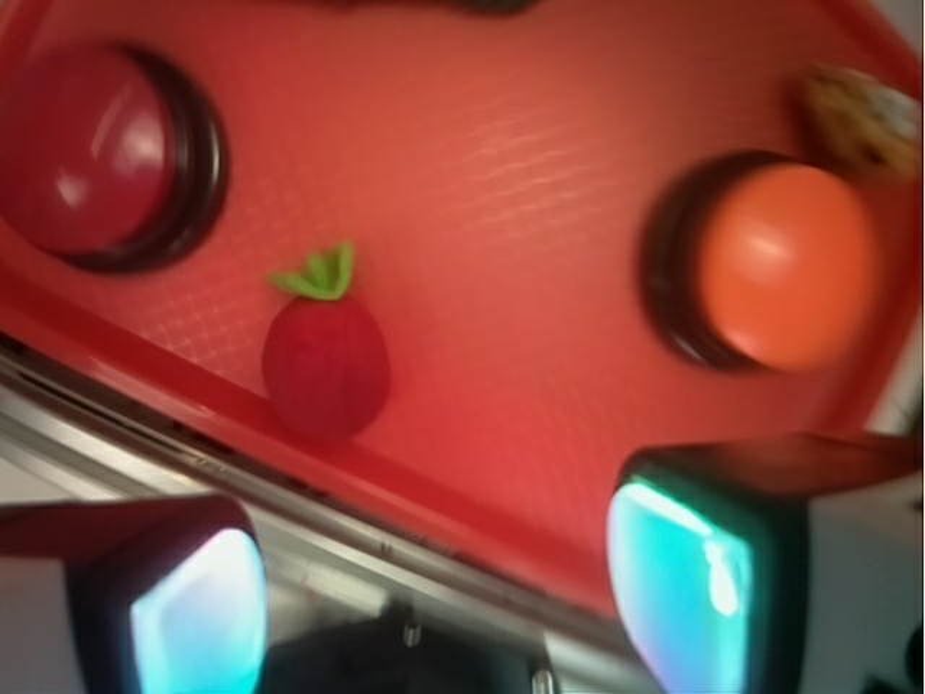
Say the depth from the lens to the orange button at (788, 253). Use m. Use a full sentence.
The camera sees the orange button at (788, 253) at a depth of 0.155 metres.
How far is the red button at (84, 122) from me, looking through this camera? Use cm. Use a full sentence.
The z-distance from the camera to the red button at (84, 122) is 13.9 centimetres.
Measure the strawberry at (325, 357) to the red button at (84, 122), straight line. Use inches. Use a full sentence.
From the strawberry at (325, 357) to the red button at (84, 122) it is 4.2 inches.
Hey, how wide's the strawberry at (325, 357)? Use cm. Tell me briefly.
Width-wise, the strawberry at (325, 357) comes in at 4.0 centimetres.
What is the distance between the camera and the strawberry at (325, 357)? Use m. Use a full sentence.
Measured from the camera, the strawberry at (325, 357) is 0.150 metres away.
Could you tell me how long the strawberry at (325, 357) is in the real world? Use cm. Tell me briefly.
Tip to tip, the strawberry at (325, 357) measures about 5.8 centimetres.
